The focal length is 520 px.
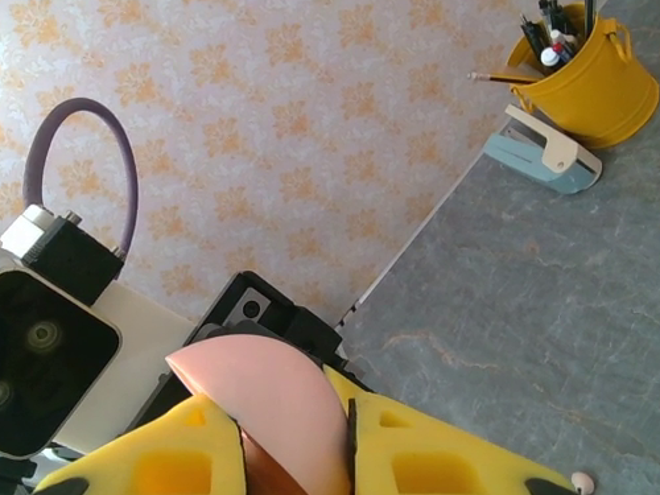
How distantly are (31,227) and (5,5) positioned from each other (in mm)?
527

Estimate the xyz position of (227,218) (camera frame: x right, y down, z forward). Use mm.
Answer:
(-144, -41, 719)

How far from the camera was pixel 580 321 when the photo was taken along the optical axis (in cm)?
47.3

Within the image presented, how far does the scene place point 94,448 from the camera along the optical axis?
0.157 meters

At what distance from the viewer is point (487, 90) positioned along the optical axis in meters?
0.728

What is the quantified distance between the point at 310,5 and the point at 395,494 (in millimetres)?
642

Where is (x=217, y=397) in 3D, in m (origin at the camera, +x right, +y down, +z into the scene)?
(-0.018, 0.024, 0.083)

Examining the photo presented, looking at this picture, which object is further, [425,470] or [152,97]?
[152,97]

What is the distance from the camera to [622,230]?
0.479m

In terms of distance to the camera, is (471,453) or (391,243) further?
(391,243)

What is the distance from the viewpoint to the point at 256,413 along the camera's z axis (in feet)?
0.268

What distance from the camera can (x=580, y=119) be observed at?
1.664ft

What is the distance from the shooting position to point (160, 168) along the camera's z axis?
66.2cm

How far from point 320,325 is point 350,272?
24.90 inches

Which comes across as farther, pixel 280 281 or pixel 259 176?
pixel 280 281

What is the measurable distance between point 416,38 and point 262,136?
23.9 cm

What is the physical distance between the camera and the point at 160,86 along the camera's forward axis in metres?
0.613

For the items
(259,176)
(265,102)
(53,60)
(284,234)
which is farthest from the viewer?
(284,234)

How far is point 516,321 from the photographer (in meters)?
0.526

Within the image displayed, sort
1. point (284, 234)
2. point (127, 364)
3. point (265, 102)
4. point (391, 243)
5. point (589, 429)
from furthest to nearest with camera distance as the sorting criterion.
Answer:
point (391, 243) → point (284, 234) → point (265, 102) → point (589, 429) → point (127, 364)

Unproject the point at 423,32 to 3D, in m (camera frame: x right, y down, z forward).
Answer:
(0.121, -0.281, 0.666)

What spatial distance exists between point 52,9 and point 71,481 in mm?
630

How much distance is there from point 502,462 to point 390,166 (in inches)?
27.40
